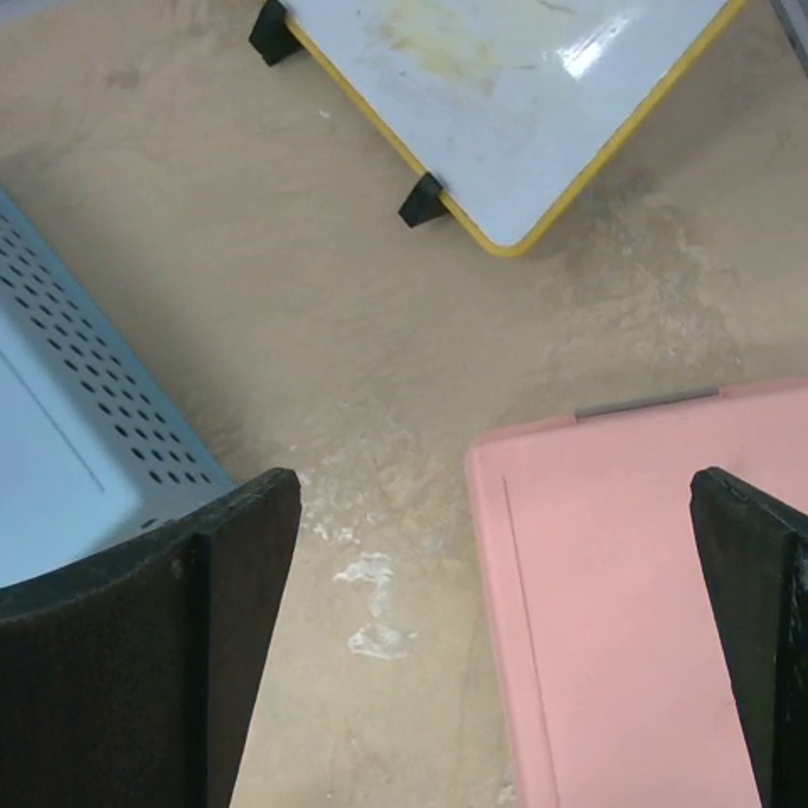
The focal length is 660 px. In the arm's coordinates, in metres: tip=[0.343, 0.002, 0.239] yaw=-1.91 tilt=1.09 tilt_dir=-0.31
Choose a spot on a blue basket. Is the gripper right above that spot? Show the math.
Blue basket: at (74, 455)
Where the gripper would land: (517, 512)
Gap right in the picture ≈ -0.203 m
Gap up in the picture ≈ 0.027 m
Picture right, in the arm's axes = (cos(yaw), sin(yaw)) = (cos(-1.91), sin(-1.91)) = (-0.333, -0.943)
Picture up, in the arm's axes = (-sin(yaw), cos(yaw)) = (0.943, -0.333)
Move = gap right × picture right + gap up × picture up = -0.203 × (-0.333, -0.943) + 0.027 × (0.943, -0.333) = (0.093, 0.182) m
Goal = tip + move = (0.343, 0.002) + (0.093, 0.182) = (0.436, 0.184) m
Distance to move = √(0.093² + 0.182²) = 0.204 m
Lined up (within 0.02 m)? 0.204 ≥ 0.02, so no
